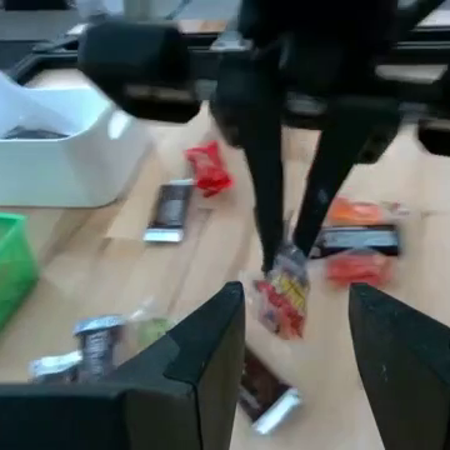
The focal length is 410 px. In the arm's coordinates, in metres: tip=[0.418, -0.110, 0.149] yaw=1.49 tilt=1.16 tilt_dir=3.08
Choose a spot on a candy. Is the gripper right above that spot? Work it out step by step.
Candy: pixel (284, 298)
Spot straight below the gripper: below the picture
Error right in the picture ≈ -0.003 m
Error up in the picture ≈ 0.025 m
Picture right, in the arm's axes = (cos(yaw), sin(yaw)) = (cos(1.49), sin(1.49)) = (0.081, 0.997)
Picture up, in the arm's axes = (-sin(yaw), cos(yaw)) = (-0.997, 0.081)
Move = error right × picture right + error up × picture up = -0.003 × (0.081, 0.997) + 0.025 × (-0.997, 0.081) = (-0.025, -0.001) m
Target = tip + move = (0.418, -0.110) + (-0.025, -0.001) = (0.393, -0.111) m
Length of the move = √((-0.025)² + (-0.001)²) = 0.025 m
Lined up (within 0.02 m)? 0.025 ≥ 0.02, so no
